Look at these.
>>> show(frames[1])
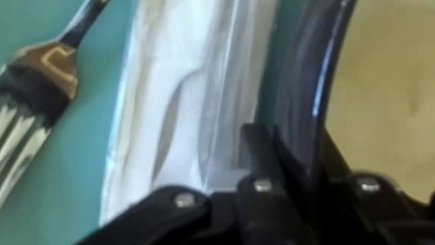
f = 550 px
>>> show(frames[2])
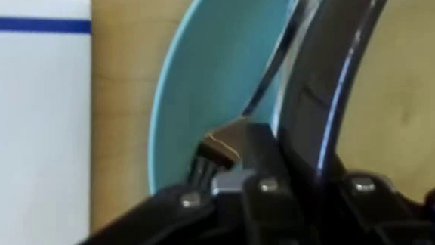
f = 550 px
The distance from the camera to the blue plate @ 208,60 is 26.2 centimetres.
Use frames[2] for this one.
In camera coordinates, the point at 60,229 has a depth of 25.3 centimetres.
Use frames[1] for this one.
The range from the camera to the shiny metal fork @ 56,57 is 15.5 centimetres.
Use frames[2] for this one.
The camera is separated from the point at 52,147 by 24.5 centimetres.
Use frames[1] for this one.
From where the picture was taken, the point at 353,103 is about 20.6 centimetres away.
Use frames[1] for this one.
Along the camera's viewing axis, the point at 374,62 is 20.7 centimetres out.
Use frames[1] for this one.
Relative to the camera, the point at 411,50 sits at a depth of 21.3 centimetres.
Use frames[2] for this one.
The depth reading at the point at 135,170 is 26.6 centimetres.
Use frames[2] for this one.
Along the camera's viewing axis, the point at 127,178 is 26.5 centimetres out.
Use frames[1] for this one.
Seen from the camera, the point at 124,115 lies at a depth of 16.1 centimetres.
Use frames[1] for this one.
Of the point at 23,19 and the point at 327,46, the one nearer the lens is the point at 327,46.
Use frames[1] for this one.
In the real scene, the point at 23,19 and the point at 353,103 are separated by 11.9 centimetres, point to point.
